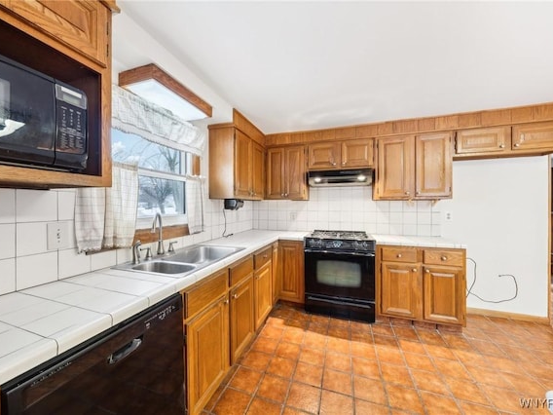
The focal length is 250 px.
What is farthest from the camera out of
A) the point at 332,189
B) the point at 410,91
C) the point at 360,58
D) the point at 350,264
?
the point at 332,189

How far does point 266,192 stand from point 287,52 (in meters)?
1.99

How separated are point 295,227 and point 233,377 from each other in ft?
6.78

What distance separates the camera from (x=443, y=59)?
1681mm

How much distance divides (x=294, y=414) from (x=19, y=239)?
1.76 metres

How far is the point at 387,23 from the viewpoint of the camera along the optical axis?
1.34m

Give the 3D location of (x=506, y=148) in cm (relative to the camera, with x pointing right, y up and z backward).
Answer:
(229, 59, -256)

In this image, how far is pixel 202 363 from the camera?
1415 millimetres

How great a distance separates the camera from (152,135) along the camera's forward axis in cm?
177

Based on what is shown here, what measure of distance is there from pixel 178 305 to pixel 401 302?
2.36 m

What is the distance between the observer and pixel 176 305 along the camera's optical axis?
120cm

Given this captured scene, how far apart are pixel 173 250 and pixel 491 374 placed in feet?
8.50

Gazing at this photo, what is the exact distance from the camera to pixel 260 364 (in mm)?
1951

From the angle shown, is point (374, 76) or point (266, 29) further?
point (374, 76)

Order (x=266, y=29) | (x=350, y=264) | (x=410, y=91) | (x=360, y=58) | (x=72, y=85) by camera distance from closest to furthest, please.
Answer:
(x=72, y=85)
(x=266, y=29)
(x=360, y=58)
(x=410, y=91)
(x=350, y=264)

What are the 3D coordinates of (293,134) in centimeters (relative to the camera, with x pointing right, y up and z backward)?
(21, 95, -322)

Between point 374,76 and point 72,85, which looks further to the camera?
point 374,76

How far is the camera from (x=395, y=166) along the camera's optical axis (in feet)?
9.44

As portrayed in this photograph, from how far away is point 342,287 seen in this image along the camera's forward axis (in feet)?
9.03

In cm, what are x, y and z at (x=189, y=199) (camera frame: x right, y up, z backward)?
(-80, 8, -220)

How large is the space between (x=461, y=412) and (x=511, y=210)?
2.29 meters

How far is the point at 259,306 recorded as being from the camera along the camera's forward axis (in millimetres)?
2299

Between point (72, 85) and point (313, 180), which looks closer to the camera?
point (72, 85)
